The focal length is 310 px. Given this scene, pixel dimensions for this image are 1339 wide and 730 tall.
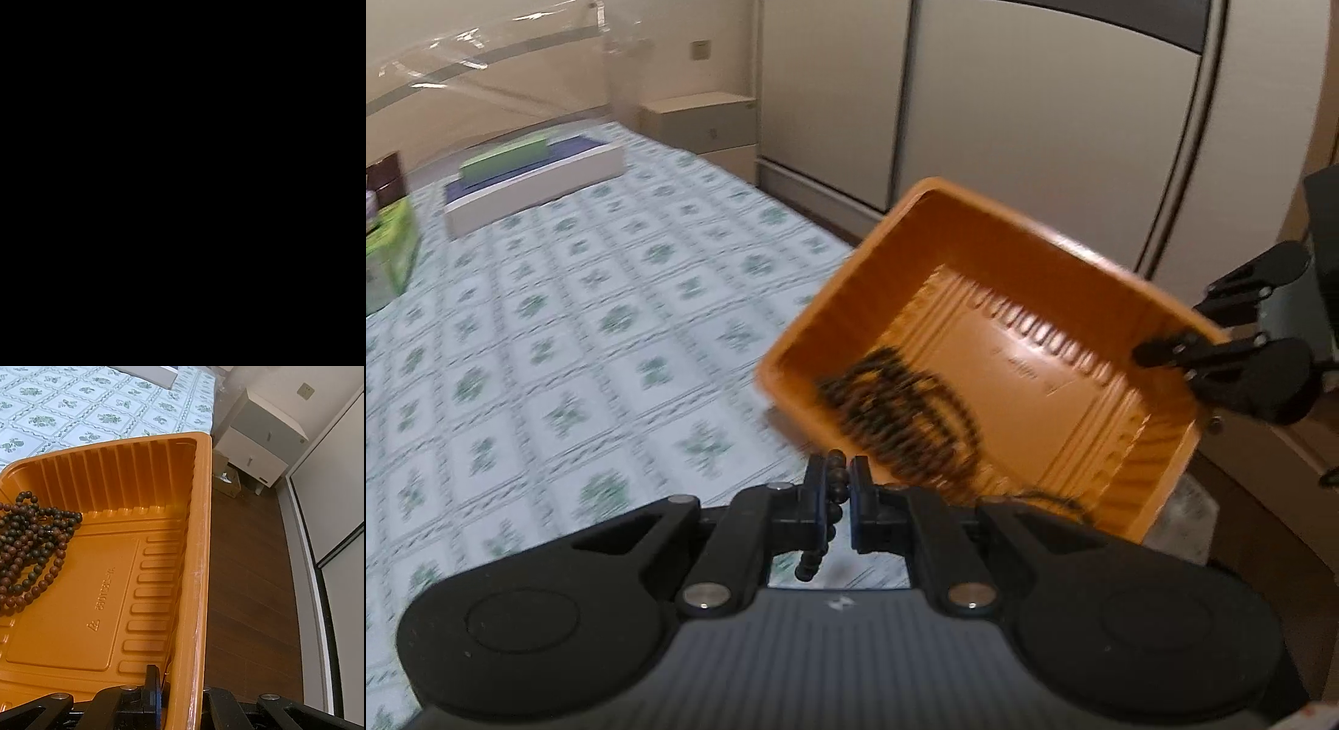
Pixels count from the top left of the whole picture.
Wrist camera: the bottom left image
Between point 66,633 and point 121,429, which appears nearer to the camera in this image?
point 66,633

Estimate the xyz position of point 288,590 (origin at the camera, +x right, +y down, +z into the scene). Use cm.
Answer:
(48.7, 18.0, 137.6)

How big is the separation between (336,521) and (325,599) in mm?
396

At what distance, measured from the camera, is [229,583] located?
3.970 ft

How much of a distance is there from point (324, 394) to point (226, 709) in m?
2.086

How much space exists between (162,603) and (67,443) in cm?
33.4

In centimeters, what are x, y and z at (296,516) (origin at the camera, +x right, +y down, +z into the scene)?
(63.2, -19.0, 166.2)

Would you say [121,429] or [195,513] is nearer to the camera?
[195,513]

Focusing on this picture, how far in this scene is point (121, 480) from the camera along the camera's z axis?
29.0 centimetres

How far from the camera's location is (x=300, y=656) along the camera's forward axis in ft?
3.756

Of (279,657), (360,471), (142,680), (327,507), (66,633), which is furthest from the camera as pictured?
(327,507)

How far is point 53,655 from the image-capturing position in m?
0.191

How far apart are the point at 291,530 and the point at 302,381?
0.947 metres

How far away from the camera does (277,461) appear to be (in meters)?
1.675

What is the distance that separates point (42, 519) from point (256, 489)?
166.8cm

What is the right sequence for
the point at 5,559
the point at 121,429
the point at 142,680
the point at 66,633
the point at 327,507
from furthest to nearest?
the point at 327,507 → the point at 121,429 → the point at 5,559 → the point at 66,633 → the point at 142,680

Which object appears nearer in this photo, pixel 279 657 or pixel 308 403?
pixel 279 657

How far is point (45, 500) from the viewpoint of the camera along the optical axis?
30.2 centimetres

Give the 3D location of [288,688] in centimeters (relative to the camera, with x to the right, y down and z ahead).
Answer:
(39.2, 49.1, 100.8)

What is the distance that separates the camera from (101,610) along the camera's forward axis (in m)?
0.216

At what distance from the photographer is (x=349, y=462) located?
1430mm

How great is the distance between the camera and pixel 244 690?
3.031 feet

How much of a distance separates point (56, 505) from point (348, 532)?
4.206ft
